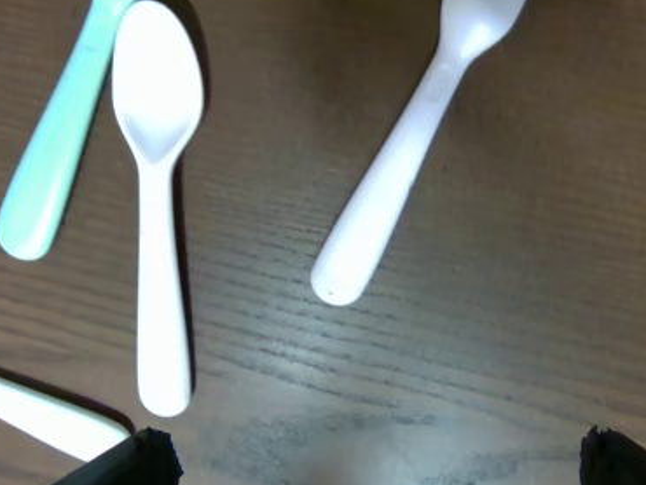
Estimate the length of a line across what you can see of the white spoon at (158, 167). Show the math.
Real span ≈ 16.1 cm
Edge pixels: (158, 2), (158, 416)
Apparent span = 416 - 2 = 414 px
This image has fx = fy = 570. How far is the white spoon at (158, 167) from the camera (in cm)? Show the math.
Depth = focal length · real span / apparent span = 570 · 16.1 / 414 = 22.2 cm
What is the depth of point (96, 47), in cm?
20.0
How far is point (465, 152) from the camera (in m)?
0.212
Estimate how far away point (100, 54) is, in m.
0.201
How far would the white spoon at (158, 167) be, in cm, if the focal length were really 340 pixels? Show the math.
Depth = focal length · real span / apparent span = 340 · 16.1 / 414 = 13.2 cm
